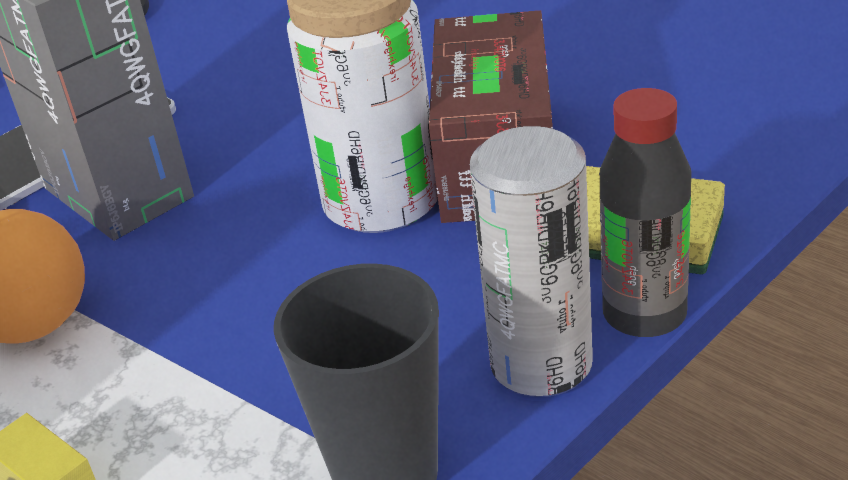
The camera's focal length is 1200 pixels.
Tell me the distance from the viewpoint to the cup @ (x=373, y=400). I need it in meters. Round it.
0.50
What's the depth of the box @ (x=482, y=94) in this frame (meters)? Round it.
0.71
Judging from the image, how far is the box @ (x=482, y=94) from the bottle @ (x=645, y=217) (meters)? Round it.
0.16
